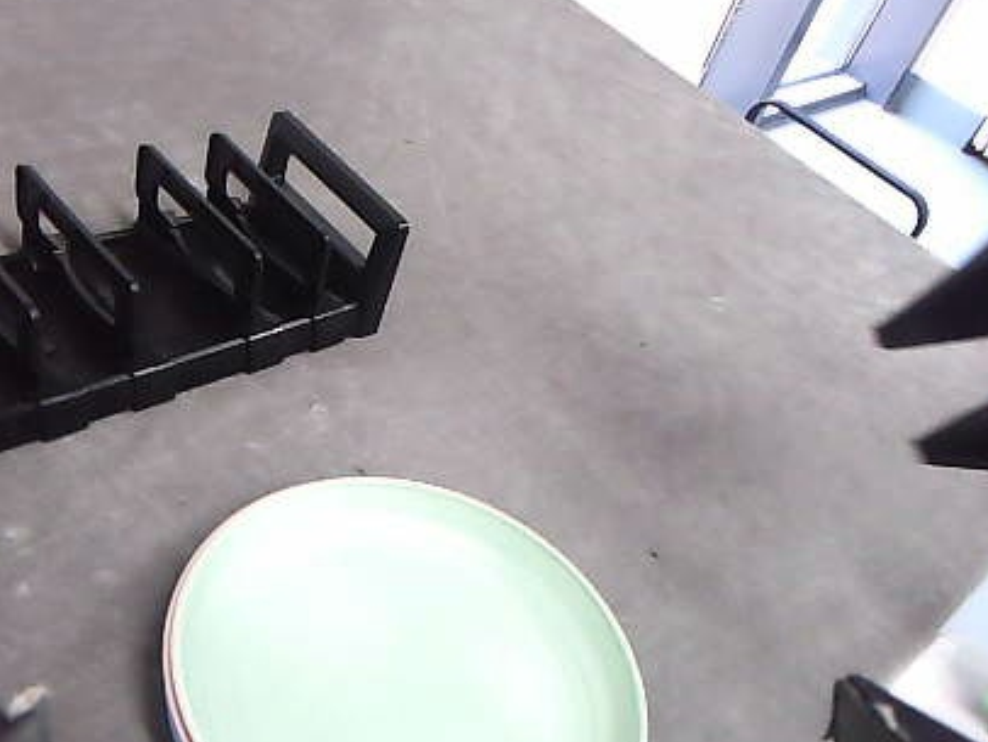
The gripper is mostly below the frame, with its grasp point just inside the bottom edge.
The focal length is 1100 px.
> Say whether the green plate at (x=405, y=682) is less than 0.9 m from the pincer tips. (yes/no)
yes
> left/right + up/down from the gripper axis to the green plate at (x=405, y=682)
left: 0.019 m / down: 0.197 m
